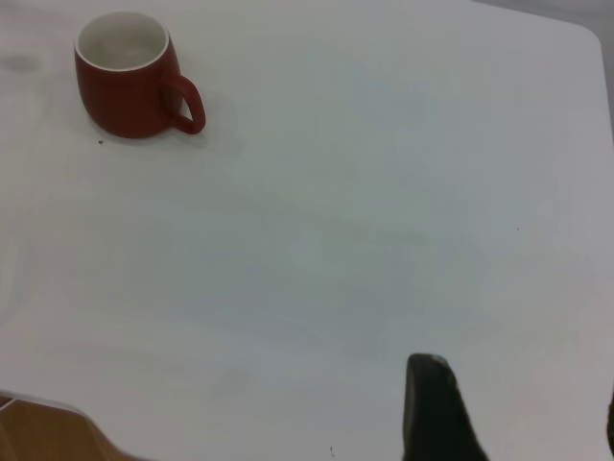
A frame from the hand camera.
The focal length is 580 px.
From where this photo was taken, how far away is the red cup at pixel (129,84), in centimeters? 51.8 centimeters.
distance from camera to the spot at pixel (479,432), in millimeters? 466 millimeters.
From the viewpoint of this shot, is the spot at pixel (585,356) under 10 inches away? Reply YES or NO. NO.
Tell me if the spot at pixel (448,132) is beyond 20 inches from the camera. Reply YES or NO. YES.
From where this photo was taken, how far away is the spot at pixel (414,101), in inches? 25.3 inches.
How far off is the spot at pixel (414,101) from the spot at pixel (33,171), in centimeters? 39.7 centimeters.
